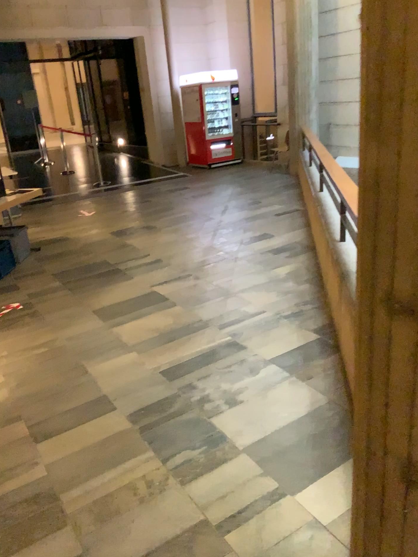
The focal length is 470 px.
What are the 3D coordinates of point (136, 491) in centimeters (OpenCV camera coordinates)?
(-31, 92, 203)

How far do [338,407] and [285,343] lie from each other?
730 mm

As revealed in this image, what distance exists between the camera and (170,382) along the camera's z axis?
9.19 feet

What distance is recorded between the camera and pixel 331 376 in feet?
8.86

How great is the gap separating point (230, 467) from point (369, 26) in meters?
1.82

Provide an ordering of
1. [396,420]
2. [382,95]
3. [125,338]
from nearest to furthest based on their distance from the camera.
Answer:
[382,95] → [396,420] → [125,338]

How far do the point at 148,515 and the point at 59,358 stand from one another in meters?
1.54

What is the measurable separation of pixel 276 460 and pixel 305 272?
2360 millimetres

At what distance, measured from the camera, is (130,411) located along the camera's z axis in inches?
101

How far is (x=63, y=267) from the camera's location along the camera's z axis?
4945mm

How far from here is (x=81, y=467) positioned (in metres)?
2.20

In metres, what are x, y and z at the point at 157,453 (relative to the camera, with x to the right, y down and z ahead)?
(-0.25, 0.83, 2.24)

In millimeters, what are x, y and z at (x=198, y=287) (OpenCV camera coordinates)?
(-87, 80, 4126)

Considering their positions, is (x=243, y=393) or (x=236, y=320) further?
(x=236, y=320)

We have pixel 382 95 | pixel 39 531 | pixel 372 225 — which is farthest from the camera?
pixel 39 531

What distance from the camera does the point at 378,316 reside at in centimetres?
106

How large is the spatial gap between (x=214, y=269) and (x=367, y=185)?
350 centimetres

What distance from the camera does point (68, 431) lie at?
245cm

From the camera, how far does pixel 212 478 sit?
2.07 m

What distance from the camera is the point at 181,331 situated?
339 cm

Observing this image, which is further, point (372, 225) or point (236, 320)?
point (236, 320)

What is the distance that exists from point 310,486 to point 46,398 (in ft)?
5.20

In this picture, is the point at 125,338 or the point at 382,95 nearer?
the point at 382,95
